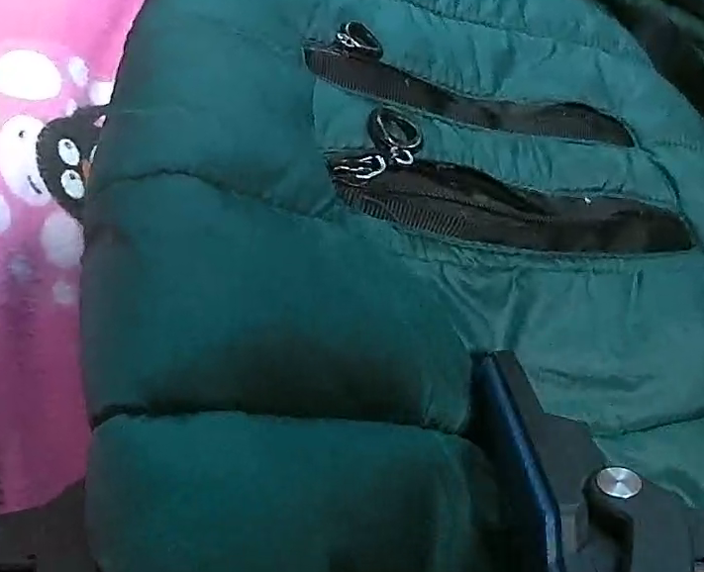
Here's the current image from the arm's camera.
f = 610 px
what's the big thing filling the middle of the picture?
it's a padded green jacket.
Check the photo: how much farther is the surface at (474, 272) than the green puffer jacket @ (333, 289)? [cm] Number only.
2.6
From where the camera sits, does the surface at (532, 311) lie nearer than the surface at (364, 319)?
no
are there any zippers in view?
yes, there are.
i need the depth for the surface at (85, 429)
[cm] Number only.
11.1
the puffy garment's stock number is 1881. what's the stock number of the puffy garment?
its stock number is 1881.
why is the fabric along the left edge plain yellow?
it isn't plain yellow, it's pink with a printed pattern on it.
